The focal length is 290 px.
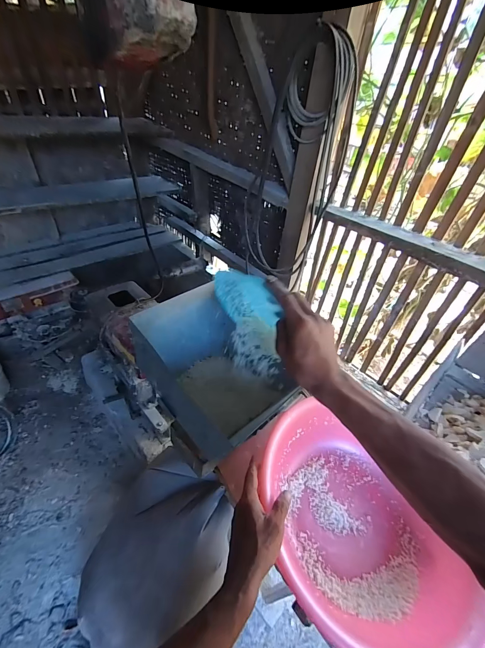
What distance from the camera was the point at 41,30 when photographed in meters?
1.189

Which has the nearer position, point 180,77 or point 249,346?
point 249,346

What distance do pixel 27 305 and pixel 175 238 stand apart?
2.929ft

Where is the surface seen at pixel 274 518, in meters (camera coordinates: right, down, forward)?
(0.041, 0.250, 0.371)

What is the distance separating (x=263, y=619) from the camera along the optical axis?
943mm

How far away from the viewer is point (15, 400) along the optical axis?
60.30 inches

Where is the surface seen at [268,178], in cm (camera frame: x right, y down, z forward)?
(10.3, -56.9, 112.9)

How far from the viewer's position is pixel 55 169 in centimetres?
153.1

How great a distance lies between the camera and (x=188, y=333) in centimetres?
56.6

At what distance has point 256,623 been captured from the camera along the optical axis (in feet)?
3.074

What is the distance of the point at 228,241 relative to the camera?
4.940 ft

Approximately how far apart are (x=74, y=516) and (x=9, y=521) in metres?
0.232

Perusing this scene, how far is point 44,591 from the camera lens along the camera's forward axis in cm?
101.1

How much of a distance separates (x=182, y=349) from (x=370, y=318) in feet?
2.796

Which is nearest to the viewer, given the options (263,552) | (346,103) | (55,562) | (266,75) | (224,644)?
(224,644)

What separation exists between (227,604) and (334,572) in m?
0.229

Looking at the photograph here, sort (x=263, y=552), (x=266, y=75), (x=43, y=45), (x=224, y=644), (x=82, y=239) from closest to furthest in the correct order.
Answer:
(x=224, y=644), (x=263, y=552), (x=266, y=75), (x=43, y=45), (x=82, y=239)

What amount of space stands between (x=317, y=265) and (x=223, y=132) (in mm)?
688

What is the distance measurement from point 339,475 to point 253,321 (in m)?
0.349

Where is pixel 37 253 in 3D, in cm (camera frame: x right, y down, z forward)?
(-113.7, -39.3, 159.8)

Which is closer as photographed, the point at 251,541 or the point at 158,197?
the point at 251,541

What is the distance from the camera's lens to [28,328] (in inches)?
61.86

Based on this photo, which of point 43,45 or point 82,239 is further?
point 82,239
